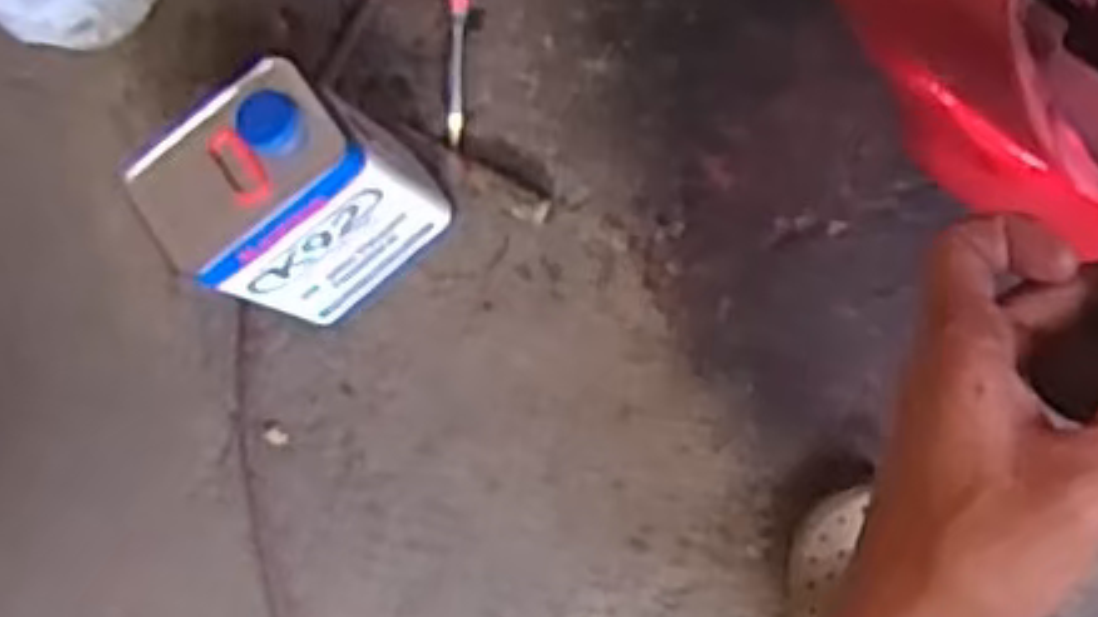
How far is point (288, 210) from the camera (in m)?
1.193
